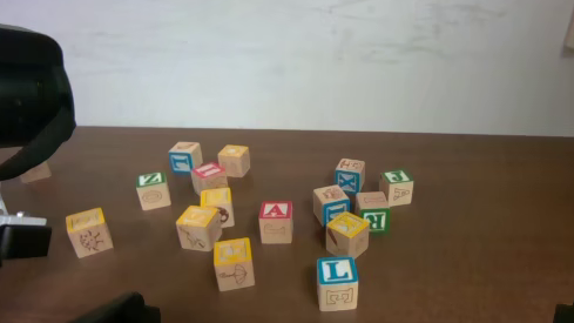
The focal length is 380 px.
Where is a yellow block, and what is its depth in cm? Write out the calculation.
Position in the image: (233, 251)
Edges: (213, 254), (251, 249)
Apparent span = sqrt((251 - 213)**2 + (254 - 249)**2) = 38 px
Real span ~ 3.1 cm
Depth = focal length * real span / apparent span = 380 * 3.1 / 38 = 31.0 cm
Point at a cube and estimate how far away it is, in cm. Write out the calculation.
Position in the image: (88, 234)
Edges: (82, 211), (94, 253)
Apparent span = sqrt((94 - 82)**2 + (253 - 211)**2) = 44 px
Real span ~ 4.2 cm
Depth = focal length * real span / apparent span = 380 * 4.2 / 44 = 36.3 cm
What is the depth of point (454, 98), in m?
0.61
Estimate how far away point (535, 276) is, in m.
0.34
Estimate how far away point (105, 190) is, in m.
0.47
